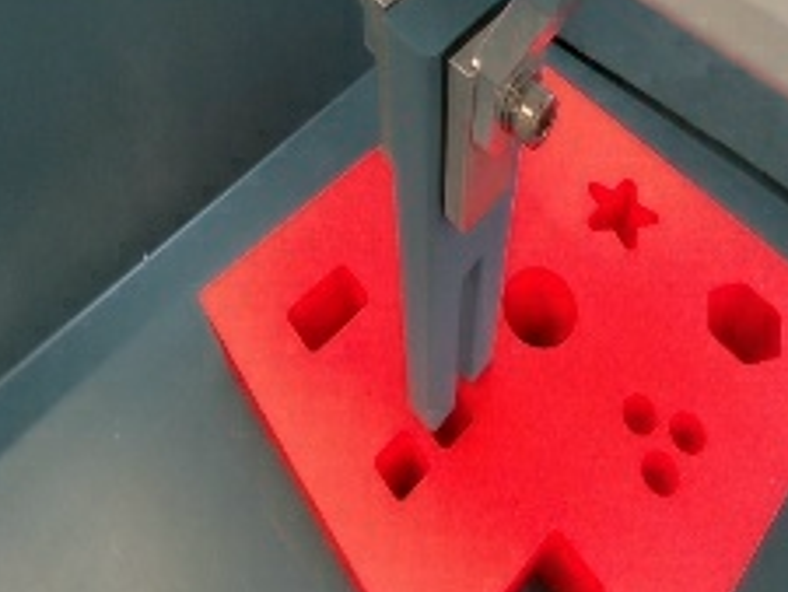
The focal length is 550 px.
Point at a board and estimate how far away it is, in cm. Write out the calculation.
Position in the image: (313, 401)
Edges: (351, 570), (752, 236)
Span in pixels = √((752 - 351)² + (570 - 236)²) = 522 px
Physical span ≈ 23.0 cm
Distance from the camera = focal length × physical span / span in pixels = 550 × 23.0 / 522 = 24.2 cm
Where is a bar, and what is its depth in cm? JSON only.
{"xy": [422, 243], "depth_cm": 15.7}
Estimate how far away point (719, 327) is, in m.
0.280
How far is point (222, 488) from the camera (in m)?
0.273
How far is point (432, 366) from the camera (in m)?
0.196
